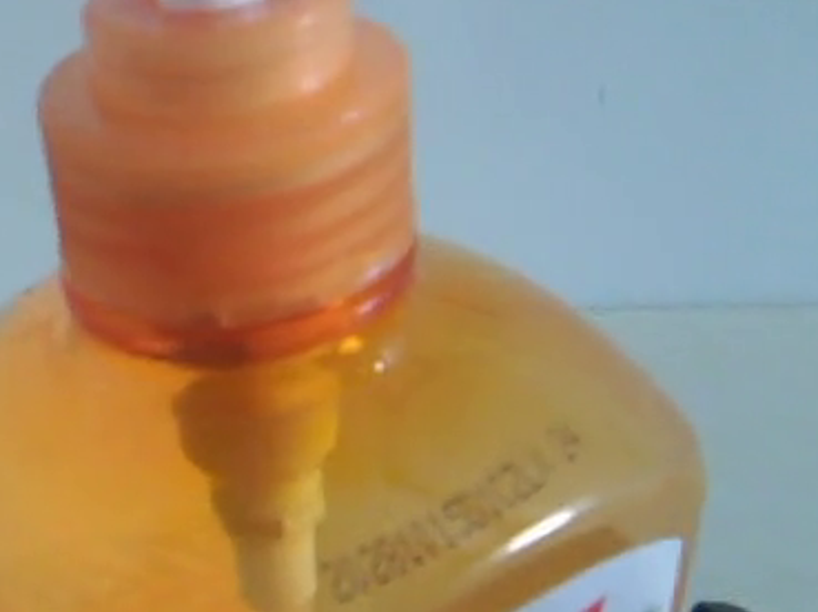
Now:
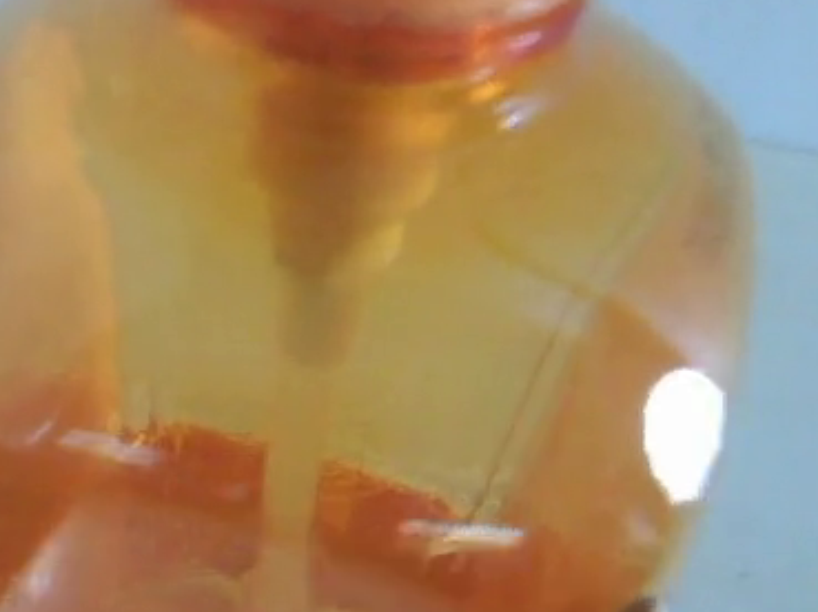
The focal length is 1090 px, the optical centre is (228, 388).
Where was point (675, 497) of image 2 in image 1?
out of view
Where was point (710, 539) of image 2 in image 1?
out of view
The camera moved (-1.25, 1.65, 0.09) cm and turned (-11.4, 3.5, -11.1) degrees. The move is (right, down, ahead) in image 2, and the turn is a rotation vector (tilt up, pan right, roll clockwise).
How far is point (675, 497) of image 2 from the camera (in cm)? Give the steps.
Match in image 1: out of view, so can't triangulate
Estimated depth ~ 33.7 cm
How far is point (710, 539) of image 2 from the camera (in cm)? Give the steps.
Match in image 1: out of view, so can't triangulate
Estimated depth ~ 32.8 cm
